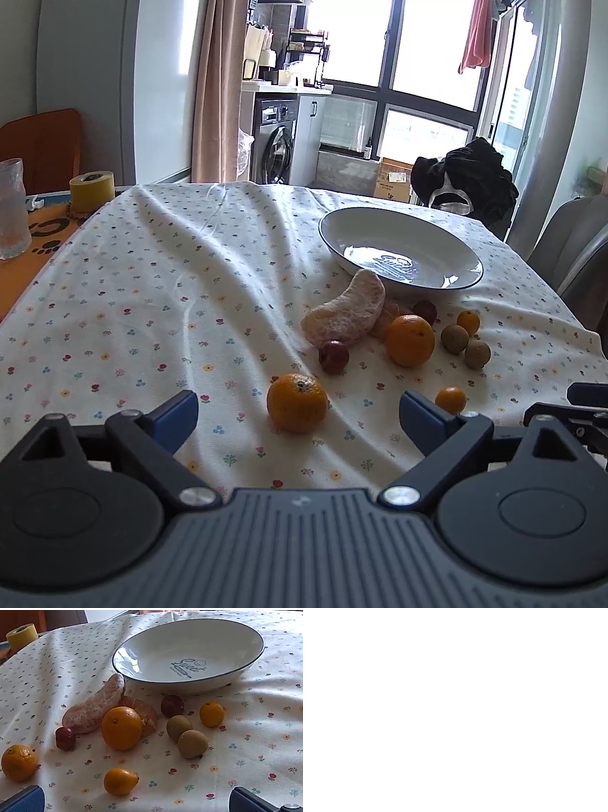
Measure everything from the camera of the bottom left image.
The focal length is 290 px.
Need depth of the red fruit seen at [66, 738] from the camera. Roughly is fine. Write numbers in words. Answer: Twelve inches
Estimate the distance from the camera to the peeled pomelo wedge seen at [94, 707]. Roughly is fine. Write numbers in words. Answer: Thirteen inches
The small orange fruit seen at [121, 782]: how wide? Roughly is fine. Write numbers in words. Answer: One inch
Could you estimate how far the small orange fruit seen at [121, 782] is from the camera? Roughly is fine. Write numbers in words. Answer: Ten inches
